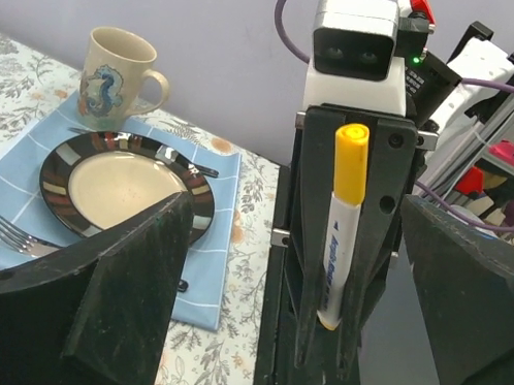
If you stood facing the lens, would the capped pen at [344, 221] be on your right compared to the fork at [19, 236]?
No.
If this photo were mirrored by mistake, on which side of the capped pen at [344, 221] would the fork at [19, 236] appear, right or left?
Right.
